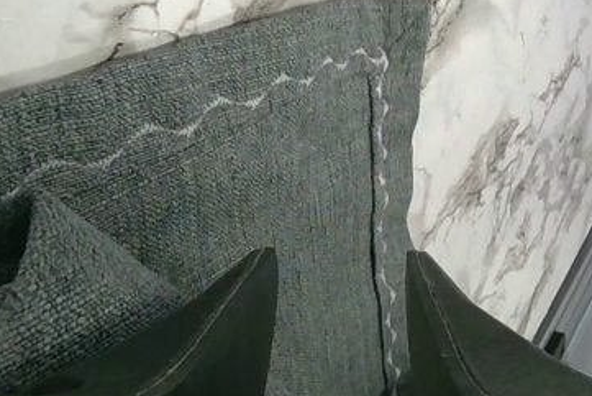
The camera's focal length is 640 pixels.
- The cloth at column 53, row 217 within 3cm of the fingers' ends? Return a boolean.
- false
